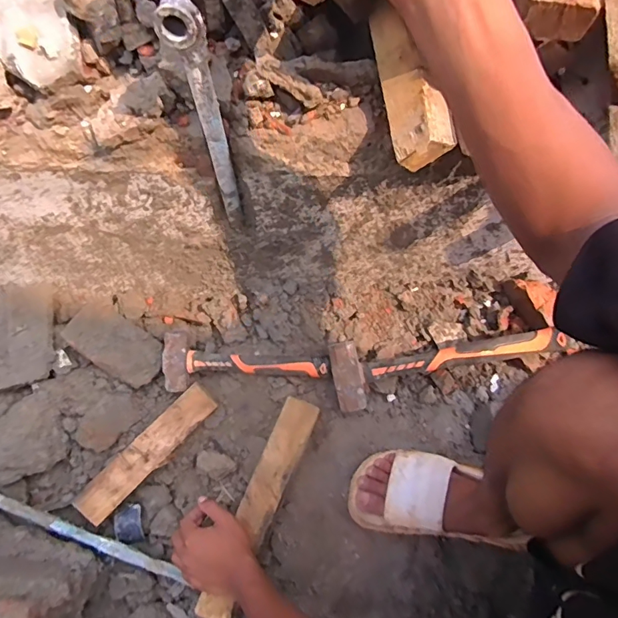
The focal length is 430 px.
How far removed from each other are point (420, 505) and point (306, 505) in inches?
7.03

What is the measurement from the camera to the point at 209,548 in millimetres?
586

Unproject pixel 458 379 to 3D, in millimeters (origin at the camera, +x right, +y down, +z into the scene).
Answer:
(255, 120, 734)

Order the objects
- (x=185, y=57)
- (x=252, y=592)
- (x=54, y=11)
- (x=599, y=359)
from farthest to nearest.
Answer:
(x=252, y=592) > (x=54, y=11) > (x=185, y=57) > (x=599, y=359)

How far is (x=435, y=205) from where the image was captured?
0.571 m

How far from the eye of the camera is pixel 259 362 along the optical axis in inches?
28.74

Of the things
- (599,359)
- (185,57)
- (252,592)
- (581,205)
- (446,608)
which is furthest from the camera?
(446,608)

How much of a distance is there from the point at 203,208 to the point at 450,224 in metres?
0.340

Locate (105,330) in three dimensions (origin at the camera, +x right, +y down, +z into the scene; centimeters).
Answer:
(-34.5, 3.6, 73.3)

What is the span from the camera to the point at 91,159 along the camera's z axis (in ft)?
1.670

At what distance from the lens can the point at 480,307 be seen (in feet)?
2.388

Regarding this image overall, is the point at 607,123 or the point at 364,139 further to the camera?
the point at 364,139

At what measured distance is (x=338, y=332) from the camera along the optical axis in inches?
29.25

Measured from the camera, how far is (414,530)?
2.042 feet

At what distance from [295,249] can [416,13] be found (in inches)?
16.73

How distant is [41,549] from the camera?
0.638 metres

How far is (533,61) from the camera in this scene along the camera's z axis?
28.5 centimetres

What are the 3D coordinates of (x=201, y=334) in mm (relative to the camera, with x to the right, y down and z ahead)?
(-195, 47, 783)

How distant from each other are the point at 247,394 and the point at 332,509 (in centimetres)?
23.2

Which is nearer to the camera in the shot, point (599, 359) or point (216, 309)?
point (599, 359)

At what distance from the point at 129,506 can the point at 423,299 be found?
0.592 metres

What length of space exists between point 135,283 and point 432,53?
63.4 cm

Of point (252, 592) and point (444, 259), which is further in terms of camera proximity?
point (444, 259)
